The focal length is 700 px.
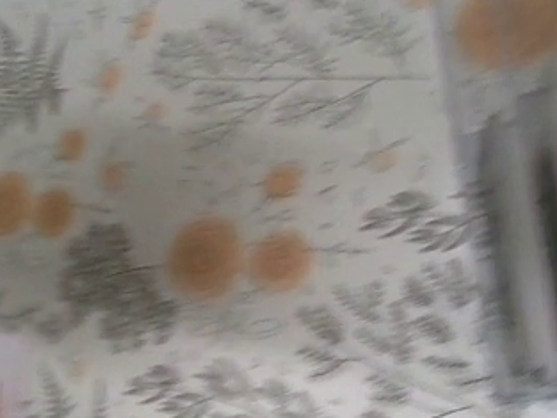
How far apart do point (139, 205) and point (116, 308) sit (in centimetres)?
5.5

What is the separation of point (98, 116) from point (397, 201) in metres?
0.184

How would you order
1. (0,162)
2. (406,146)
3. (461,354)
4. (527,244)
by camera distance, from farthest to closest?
(0,162) → (406,146) → (461,354) → (527,244)

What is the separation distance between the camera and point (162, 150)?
36.8 centimetres

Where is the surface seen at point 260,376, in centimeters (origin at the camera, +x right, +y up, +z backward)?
(-0.8, -7.6, -31.0)

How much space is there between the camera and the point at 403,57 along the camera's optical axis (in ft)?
1.049

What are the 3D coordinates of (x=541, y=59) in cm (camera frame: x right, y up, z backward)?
(10.7, 6.0, -29.1)

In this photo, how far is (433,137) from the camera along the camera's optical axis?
0.994ft

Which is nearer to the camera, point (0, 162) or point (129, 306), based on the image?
point (129, 306)

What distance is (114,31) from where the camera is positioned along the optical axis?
405mm

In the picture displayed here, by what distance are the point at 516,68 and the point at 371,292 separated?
4.35 inches

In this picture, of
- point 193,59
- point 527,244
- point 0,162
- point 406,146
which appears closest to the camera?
point 527,244

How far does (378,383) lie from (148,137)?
0.180 m

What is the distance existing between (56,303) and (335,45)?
0.199 meters

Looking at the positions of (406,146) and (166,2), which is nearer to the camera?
(406,146)

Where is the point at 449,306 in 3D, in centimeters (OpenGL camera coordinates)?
(6.9, -4.0, -28.1)

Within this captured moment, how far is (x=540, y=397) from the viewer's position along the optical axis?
0.843 ft

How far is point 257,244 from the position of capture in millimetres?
328

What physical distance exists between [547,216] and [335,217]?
0.365 ft

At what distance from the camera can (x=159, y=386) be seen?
1.088 feet

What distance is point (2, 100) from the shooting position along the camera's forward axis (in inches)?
17.15

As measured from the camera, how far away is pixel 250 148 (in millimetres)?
344
